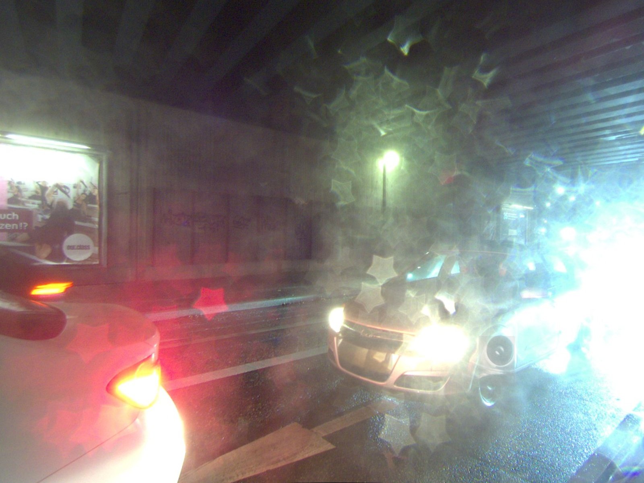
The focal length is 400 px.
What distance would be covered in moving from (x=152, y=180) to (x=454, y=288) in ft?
27.7

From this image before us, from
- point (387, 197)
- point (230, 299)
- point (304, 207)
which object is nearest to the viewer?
point (230, 299)

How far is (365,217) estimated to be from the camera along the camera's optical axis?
626 inches

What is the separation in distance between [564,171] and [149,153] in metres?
22.0

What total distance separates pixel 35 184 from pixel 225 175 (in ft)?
15.0

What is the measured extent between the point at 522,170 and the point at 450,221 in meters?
6.55

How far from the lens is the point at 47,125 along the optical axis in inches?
362

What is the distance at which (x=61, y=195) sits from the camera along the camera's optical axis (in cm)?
930

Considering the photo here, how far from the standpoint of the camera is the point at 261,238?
12.8m

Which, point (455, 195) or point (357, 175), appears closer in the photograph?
point (357, 175)

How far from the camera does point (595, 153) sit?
17697 mm

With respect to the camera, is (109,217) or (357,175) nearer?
(109,217)

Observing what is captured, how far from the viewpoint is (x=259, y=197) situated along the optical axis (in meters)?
12.7

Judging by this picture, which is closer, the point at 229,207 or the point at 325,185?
the point at 229,207

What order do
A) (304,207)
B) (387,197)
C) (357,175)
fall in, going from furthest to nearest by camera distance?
(387,197) → (357,175) → (304,207)

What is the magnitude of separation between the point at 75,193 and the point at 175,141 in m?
2.77

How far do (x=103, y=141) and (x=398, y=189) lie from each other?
37.0 ft

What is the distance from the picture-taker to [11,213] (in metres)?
8.73

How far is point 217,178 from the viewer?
11.8 meters

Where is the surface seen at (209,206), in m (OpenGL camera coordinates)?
(-3.26, 0.97, -11.70)

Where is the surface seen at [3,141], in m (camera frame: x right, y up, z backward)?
(-6.67, 2.02, -8.60)

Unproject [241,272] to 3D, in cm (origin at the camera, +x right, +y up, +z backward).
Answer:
(-246, -91, -1239)

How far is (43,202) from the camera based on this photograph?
9.08 metres
